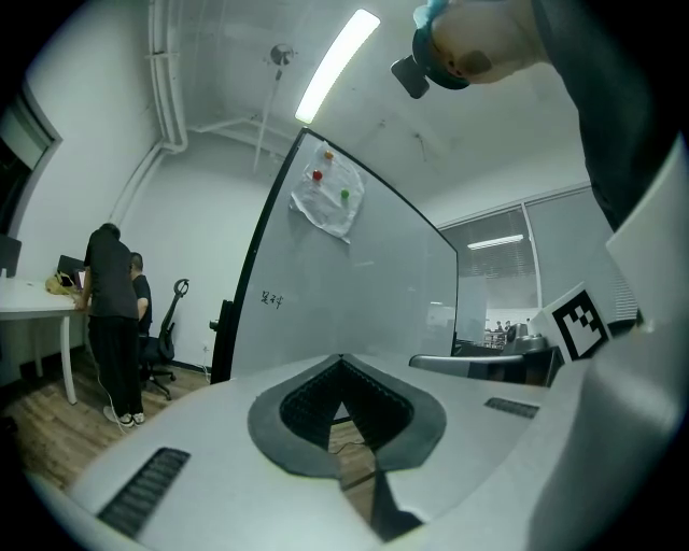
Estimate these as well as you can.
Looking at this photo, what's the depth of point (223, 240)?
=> Maybe 179.9 centimeters.
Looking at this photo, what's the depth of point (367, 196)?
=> Maybe 53.8 centimeters.
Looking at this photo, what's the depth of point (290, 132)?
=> Maybe 194.0 centimeters.
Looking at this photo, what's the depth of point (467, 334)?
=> Maybe 132.8 centimeters.
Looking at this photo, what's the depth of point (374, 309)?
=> Maybe 51.1 centimeters.
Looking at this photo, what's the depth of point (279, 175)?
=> Maybe 36.7 centimeters.
